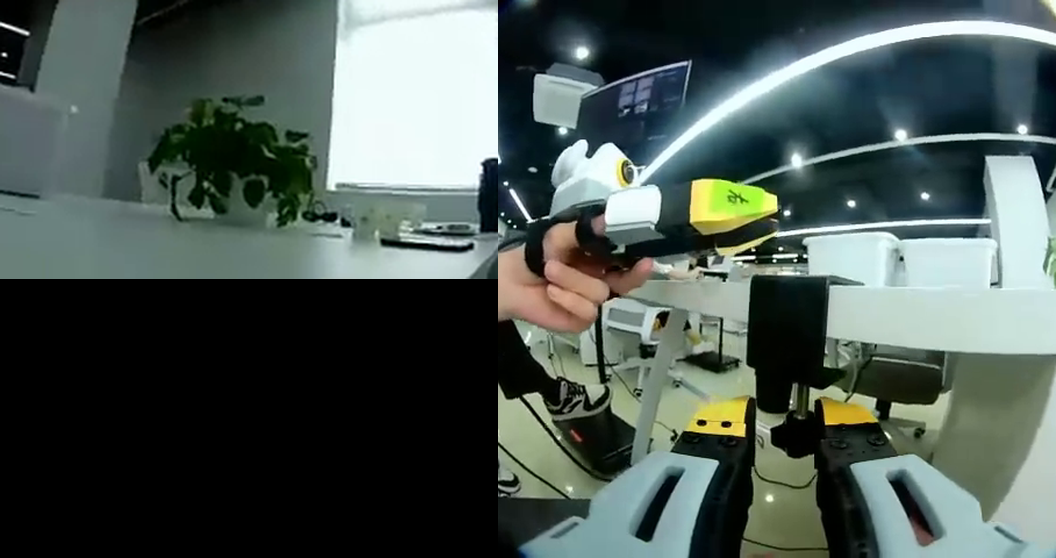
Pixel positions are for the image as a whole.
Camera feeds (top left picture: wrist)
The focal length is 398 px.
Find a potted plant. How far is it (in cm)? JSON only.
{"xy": [228, 164], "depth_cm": 93.7}
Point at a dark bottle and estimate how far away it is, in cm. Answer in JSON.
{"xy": [489, 196], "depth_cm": 101.4}
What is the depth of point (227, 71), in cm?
350.3
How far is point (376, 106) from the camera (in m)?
2.558
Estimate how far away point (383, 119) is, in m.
2.497
